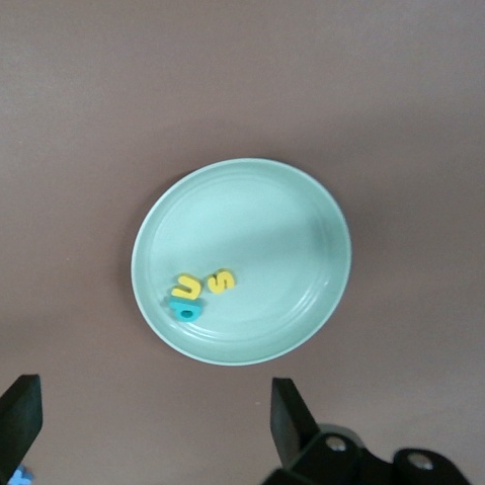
Does the green plate located at [242, 260] measure wider than 300 mm across? Answer in JSON.
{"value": false}
